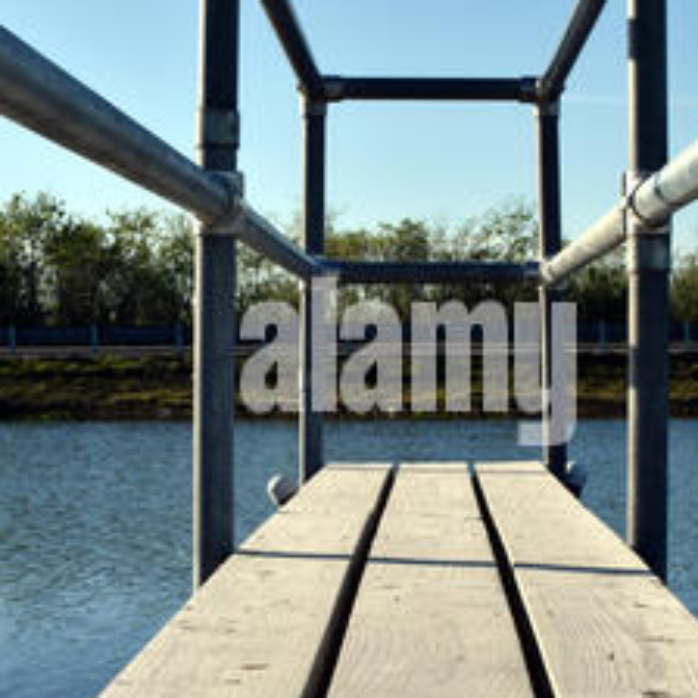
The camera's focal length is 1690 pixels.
what's the real distance the horizontal metal rail at (431, 88) to the galvanized metal pipe at (649, 241)
Answer in a sentence. Answer: The horizontal metal rail at (431, 88) and the galvanized metal pipe at (649, 241) sit about 5.6 feet from each other.
The horizontal metal rail at (431, 88) is it farther from camera than the surface at (652, 366)? Yes or no? Answer: Yes
What depth does the camera see the galvanized metal pipe at (649, 241) at? Answer in a sentence. Answer: From where the picture was taken, the galvanized metal pipe at (649, 241) is about 9.3 feet away.
